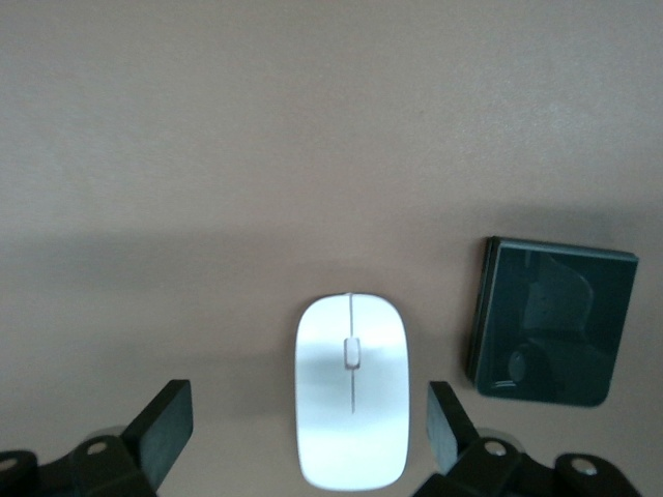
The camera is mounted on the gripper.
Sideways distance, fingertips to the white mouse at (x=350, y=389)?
18 mm to the right.

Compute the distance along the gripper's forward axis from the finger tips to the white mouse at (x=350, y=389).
32 mm.

